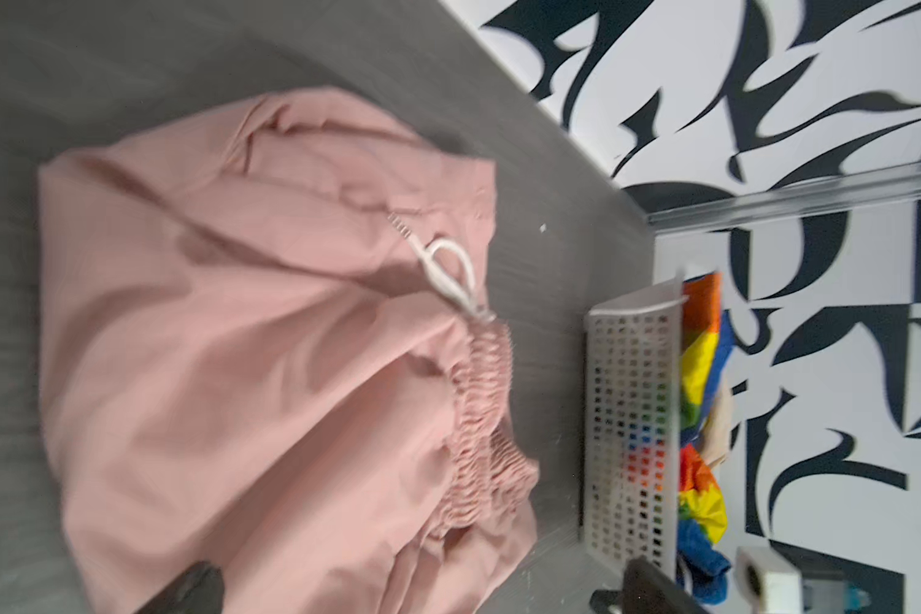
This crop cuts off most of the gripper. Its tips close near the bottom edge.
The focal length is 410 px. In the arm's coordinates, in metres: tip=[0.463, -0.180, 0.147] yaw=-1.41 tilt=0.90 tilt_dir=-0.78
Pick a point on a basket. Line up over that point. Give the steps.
Basket: at (631, 414)
Going straight down, the gripper lands at: (225, 492)
Error right in the image ≈ 0.397 m
Error up in the image ≈ -0.006 m, ignoring height (the point only appears above the landing spot because of the viewpoint)
Image right, in the arm's axes = (cos(yaw), sin(yaw)) = (cos(-1.41), sin(-1.41)) = (0.160, -0.987)
Image up, in the arm's axes = (-sin(yaw), cos(yaw)) = (0.987, 0.160)
Move = error right · image right + error up · image up = 0.397 · (0.160, -0.987) + (-0.006) · (0.987, 0.160) = (0.058, -0.393) m
New position = tip + move = (0.463, -0.180) + (0.058, -0.393) = (0.521, -0.573) m
Length of the move = √(0.058² + (-0.393)²) = 0.397 m
Lined up before moving (within 0.02 m)? 0.397 ≥ 0.02, so no
